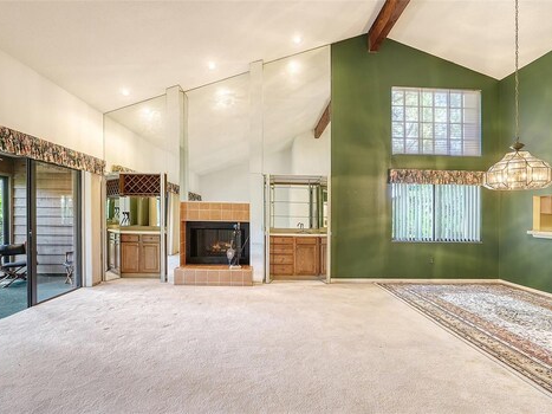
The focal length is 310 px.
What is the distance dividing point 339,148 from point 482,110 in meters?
2.97

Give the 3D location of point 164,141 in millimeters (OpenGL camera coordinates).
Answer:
(-2135, 1270, -5982)

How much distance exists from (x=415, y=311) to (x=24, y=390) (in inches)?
159

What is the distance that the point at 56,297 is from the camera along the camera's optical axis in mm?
4741

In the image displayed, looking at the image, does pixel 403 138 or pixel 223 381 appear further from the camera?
pixel 403 138

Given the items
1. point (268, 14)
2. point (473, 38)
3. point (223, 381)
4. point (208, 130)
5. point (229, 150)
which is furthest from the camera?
point (229, 150)

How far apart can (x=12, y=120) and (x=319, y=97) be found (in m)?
5.63

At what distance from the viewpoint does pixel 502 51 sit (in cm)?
526

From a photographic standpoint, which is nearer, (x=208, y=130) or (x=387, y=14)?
(x=387, y=14)

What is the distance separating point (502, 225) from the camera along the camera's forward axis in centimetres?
576

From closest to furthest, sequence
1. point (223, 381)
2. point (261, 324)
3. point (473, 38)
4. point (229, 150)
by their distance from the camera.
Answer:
point (223, 381) → point (261, 324) → point (473, 38) → point (229, 150)

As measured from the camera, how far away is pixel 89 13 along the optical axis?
3.42 meters

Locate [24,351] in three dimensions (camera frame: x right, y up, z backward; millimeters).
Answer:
(-2305, -1328, -2883)

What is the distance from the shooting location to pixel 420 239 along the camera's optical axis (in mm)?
5909

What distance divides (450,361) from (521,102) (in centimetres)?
520

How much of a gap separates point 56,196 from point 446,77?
757 centimetres

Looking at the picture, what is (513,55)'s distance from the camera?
17.2 feet

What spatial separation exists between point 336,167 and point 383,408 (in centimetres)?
440

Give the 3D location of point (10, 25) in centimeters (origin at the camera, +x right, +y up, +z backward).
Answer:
(-278, 191, -330)

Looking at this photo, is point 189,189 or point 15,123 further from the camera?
point 189,189

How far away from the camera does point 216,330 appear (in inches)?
133

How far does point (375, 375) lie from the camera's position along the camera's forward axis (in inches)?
94.5

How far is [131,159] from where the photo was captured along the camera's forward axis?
21.0ft
